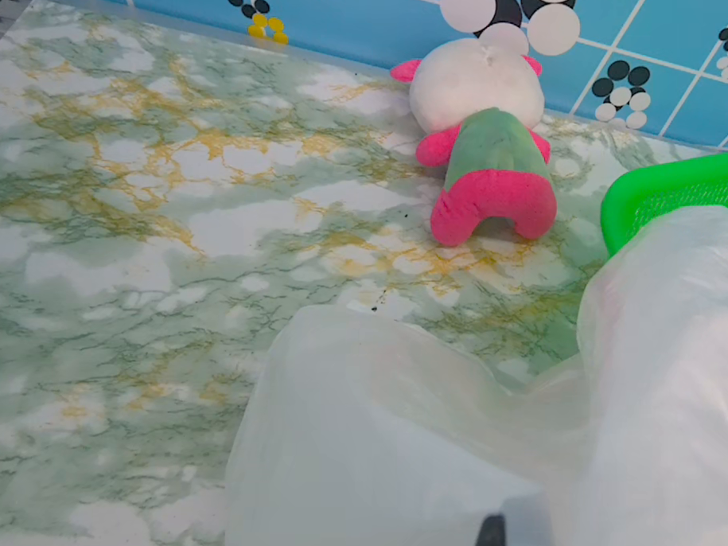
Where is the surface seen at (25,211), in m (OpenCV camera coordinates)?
(-0.220, -0.042, 0.435)

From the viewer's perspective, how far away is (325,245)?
440mm

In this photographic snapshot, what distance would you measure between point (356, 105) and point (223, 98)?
0.372ft

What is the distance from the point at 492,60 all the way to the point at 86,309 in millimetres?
344

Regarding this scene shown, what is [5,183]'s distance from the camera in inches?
17.55

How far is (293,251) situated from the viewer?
0.435m

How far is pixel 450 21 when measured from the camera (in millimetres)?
525

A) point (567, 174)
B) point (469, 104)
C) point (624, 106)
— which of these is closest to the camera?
point (469, 104)

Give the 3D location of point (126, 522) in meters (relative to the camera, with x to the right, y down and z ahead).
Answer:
(-0.121, 0.125, 0.342)

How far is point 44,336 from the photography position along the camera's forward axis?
15.45 inches

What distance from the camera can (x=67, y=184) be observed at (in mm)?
450

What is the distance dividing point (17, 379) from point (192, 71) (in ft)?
0.885

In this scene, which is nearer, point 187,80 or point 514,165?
point 514,165

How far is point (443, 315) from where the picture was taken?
16.39 inches

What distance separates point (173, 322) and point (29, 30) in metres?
0.293

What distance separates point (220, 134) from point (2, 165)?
0.461ft

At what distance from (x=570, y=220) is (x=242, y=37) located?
0.367 m

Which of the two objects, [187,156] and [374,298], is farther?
[187,156]

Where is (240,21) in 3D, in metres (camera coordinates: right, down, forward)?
(-0.115, -0.236, 0.569)

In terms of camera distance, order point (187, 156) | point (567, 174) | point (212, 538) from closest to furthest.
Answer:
point (212, 538) → point (187, 156) → point (567, 174)

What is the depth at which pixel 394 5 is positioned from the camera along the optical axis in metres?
0.524

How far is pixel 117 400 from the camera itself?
0.374 m
